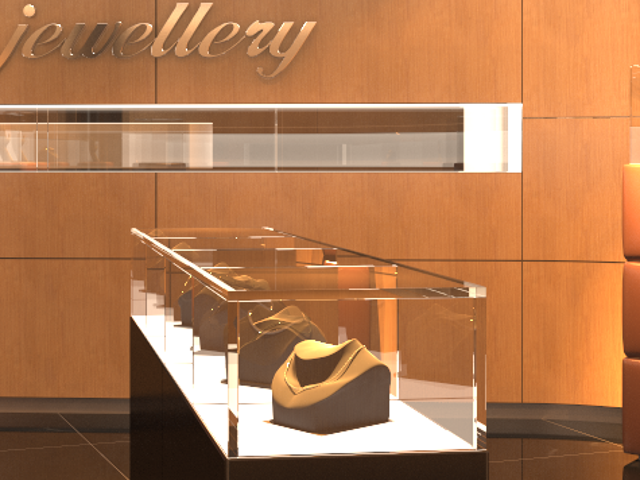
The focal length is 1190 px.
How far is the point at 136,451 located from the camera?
4.82 m

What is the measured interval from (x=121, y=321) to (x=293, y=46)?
1.91 m

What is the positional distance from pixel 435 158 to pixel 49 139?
2.29 metres

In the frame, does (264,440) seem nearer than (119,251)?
Yes

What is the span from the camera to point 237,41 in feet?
23.0

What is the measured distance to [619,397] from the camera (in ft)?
23.5

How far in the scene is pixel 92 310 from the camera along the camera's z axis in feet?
23.1

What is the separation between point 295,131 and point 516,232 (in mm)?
1415

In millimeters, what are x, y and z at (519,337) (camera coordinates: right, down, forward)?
(1151, 563, 7207)

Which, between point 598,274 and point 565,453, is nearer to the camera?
point 565,453

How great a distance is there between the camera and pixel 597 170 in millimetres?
7110

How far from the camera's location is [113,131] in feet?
22.9

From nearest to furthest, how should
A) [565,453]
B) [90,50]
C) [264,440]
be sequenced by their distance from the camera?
[264,440] → [565,453] → [90,50]

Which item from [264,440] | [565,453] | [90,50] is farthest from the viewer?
[90,50]

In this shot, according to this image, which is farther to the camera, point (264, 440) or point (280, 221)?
point (280, 221)

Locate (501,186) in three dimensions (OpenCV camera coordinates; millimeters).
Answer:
(1053, -316, 7143)

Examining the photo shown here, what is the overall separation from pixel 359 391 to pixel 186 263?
2.64 ft

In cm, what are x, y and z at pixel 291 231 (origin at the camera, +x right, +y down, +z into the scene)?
(-17, -5, 709)

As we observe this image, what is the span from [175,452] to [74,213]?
369 centimetres

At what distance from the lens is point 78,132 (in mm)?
6983

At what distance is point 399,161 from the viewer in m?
7.11

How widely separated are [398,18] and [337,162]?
3.01 feet

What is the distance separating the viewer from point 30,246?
7.01 m
